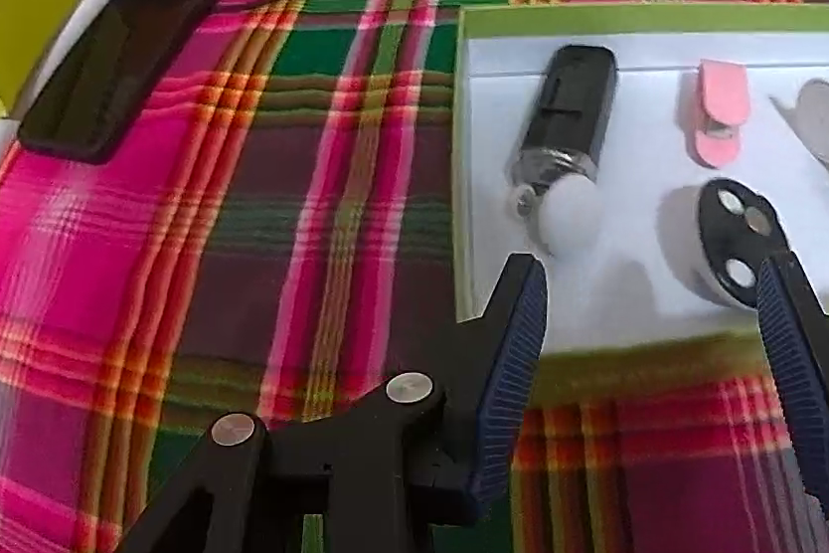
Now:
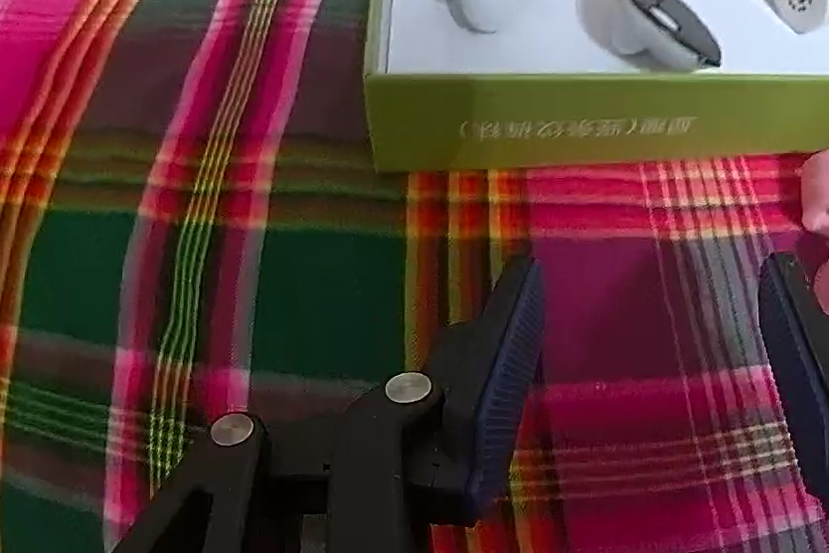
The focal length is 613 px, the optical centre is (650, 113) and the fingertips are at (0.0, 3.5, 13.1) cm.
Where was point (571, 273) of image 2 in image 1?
[661, 492]
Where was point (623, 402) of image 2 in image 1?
out of view
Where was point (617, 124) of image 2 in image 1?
[699, 361]
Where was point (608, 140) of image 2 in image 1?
[691, 374]
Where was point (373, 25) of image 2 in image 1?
[458, 257]
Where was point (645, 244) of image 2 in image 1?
[727, 460]
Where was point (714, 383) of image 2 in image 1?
out of view
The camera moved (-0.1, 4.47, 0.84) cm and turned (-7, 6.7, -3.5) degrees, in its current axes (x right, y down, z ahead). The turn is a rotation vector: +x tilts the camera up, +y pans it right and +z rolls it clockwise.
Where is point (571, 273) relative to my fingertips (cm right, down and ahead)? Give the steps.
Same point in image 1: (661, 492)
Lens distortion: too large to triangulate
Estimated depth ≈ 14.4 cm
Right of the camera = (x - centre x) · depth / focal length = (571 - 650) · 14.4 / 613 = -1.9 cm
Down from the camera = (y - centre y) · depth / focal length = (273 - 113) · 14.4 / 613 = 3.8 cm
Offset = (right, down, depth) - fingertips = (-1.9, 3.8, 14.4) - (0.0, 3.5, 13.1) = (-1.9, 0.3, 1.3) cm
Would closing now pinch that exact spot? maybe
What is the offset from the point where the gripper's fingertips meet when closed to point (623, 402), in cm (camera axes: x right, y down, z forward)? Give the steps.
Same point in image 1: out of view, so can't triangulate
Estimated depth ≈ 12.6 cm
Right of the camera ≈ -0.6 cm
Down from the camera ≈ 6.4 cm
Offset = (right, down, depth) - fingertips = (-0.6, 6.4, 12.6) - (0.0, 3.5, 13.1) = (-0.6, 2.9, -0.5) cm
Would closing now pinch that exact spot? no
